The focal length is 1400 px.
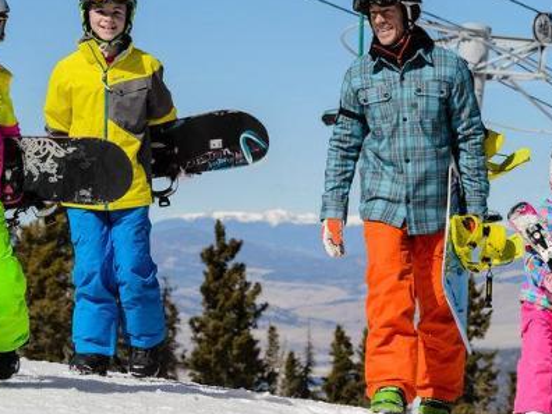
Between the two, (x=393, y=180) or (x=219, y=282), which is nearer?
(x=393, y=180)

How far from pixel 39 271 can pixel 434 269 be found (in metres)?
57.6

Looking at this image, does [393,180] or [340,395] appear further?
[340,395]

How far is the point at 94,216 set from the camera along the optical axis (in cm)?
859

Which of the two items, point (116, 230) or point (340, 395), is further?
point (340, 395)

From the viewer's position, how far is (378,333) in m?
8.10

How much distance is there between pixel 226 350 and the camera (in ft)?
220

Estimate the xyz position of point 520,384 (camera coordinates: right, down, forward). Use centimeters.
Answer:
(126, 91, 719)

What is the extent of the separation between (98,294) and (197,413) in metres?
1.47

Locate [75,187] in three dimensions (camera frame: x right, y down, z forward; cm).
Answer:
(-117, -12, 837)

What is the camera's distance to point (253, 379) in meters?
66.5

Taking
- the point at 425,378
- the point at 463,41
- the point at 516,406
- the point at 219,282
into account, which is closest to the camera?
the point at 516,406

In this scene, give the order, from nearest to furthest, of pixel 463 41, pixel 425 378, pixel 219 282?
pixel 425 378, pixel 463 41, pixel 219 282

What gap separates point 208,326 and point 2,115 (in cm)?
6073

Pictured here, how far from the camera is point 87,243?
339 inches

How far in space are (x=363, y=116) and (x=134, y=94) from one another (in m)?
1.40

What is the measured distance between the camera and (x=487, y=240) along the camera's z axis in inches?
313

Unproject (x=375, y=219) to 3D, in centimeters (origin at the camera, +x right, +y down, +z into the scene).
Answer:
(58, 7, 811)

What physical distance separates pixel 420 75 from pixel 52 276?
56.1m

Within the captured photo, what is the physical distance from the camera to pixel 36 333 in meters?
62.2

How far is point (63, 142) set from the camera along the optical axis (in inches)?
329

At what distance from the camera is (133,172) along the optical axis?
8.45m

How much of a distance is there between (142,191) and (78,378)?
1195 mm
